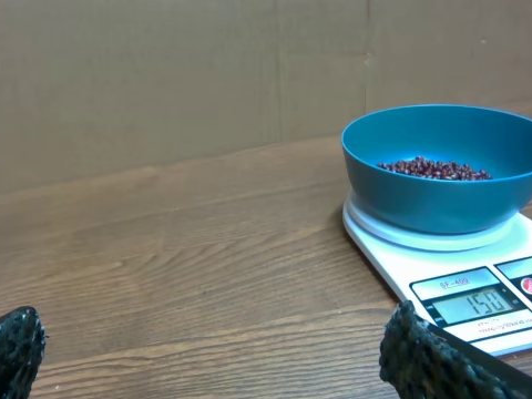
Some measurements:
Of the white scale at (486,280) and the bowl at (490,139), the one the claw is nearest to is the white scale.
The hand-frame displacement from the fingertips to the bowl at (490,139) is 0.265 metres to the right, 0.027 metres down and 0.271 metres forward.
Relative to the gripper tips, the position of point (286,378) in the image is lower.
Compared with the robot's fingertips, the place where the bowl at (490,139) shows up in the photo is higher.
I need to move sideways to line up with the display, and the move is 0.190 metres to the right.
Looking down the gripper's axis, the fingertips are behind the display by 0.131 metres.
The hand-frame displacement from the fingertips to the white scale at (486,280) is 0.205 metres to the right, 0.104 metres down and 0.149 metres forward.
